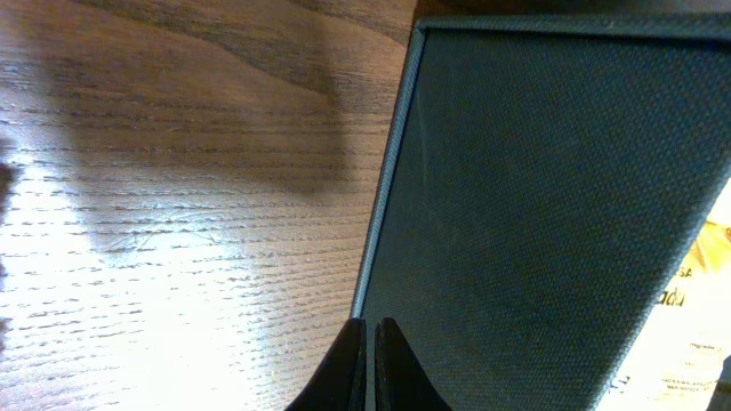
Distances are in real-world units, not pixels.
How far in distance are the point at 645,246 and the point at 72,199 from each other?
0.382ft

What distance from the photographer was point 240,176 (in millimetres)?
101

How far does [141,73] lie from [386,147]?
6.9 centimetres

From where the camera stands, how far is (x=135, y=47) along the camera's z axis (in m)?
0.078

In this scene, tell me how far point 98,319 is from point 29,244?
27mm

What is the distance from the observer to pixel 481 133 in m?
0.089

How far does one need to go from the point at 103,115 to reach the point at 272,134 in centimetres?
3.8

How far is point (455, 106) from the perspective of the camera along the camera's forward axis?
9.7 centimetres

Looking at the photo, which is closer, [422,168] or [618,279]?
[618,279]

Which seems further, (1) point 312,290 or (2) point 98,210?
(1) point 312,290

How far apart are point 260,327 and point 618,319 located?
0.104 meters

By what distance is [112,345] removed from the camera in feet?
0.340

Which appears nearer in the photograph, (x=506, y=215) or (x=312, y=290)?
(x=506, y=215)

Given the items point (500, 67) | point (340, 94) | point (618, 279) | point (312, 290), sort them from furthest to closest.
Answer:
1. point (312, 290)
2. point (340, 94)
3. point (500, 67)
4. point (618, 279)

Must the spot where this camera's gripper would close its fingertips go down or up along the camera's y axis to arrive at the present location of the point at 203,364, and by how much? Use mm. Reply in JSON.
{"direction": "down", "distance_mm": 19}

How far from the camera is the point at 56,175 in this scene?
81 mm

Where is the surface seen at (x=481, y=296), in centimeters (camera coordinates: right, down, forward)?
(2.7, 2.2, 9.0)

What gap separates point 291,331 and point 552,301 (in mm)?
92

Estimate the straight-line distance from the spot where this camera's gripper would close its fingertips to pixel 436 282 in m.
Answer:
0.025

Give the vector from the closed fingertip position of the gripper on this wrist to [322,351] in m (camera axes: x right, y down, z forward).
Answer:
(-0.017, 0.024, 0.051)

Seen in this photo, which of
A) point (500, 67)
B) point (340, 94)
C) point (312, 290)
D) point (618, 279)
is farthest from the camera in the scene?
point (312, 290)

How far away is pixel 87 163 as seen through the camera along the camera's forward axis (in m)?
0.083

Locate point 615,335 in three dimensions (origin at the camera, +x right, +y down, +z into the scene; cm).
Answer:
(4.4, 2.3, 6.5)

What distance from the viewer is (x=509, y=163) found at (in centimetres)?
8.2

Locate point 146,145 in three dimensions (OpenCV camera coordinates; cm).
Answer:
(-5.2, -1.4, 8.7)

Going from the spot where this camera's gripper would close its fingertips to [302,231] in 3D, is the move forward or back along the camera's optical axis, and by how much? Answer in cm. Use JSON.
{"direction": "forward", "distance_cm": 2.3}

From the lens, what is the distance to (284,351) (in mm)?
136
